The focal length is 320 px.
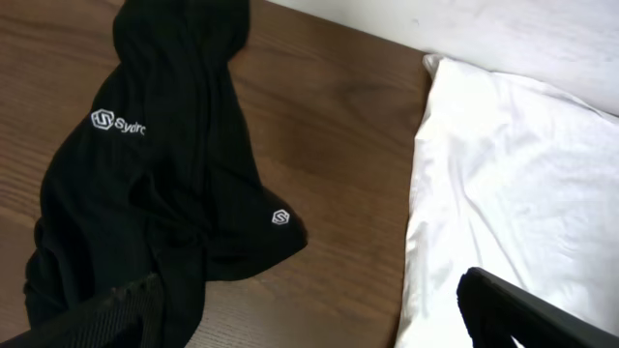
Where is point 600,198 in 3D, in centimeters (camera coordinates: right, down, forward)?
(37.4, 3.1, 40.3)

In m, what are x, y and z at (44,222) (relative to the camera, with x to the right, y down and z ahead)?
(-0.257, 0.047, 0.299)

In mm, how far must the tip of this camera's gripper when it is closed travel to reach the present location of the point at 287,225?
247

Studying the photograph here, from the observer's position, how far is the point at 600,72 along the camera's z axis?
0.372 metres

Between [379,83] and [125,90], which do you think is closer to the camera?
[125,90]

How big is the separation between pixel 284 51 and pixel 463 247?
327mm

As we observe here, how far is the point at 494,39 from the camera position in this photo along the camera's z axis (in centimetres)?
37.1

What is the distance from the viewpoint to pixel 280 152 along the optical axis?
0.371 meters

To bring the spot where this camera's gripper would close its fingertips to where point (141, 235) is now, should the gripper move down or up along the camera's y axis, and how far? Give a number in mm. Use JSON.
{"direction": "down", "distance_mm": 25}

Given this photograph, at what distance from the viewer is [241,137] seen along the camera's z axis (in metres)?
0.361

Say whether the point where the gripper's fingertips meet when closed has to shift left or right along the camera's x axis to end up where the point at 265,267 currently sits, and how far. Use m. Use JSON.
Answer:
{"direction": "left", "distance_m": 0.048}

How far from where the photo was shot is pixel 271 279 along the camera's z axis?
33.7 centimetres

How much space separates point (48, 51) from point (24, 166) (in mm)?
141

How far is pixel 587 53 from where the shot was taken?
13.95 inches

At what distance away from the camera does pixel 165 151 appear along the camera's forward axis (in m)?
0.334

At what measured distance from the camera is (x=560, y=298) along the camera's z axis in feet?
1.204

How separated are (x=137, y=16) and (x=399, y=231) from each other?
0.398 m

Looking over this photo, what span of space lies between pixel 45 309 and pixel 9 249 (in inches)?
3.30

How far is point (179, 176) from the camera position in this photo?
32.8cm

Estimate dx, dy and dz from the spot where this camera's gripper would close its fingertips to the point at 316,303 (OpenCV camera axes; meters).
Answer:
(0.006, 0.104, 0.241)

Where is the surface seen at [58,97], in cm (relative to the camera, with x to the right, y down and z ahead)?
(-29.1, -8.9, 35.7)

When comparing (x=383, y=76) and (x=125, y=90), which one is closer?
(x=125, y=90)

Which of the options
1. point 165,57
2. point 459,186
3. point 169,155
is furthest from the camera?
point 459,186

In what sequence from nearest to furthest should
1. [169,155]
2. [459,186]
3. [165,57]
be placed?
[169,155], [165,57], [459,186]

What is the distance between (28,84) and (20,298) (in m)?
0.234

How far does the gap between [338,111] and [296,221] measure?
146 mm

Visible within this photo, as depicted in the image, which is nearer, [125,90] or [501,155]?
[125,90]
